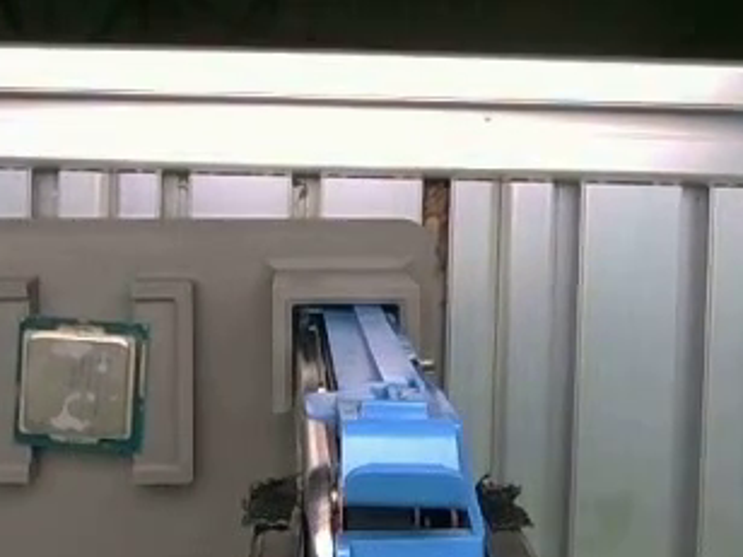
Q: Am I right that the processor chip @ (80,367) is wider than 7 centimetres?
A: No.
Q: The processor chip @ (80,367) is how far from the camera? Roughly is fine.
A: The depth is 27 centimetres.
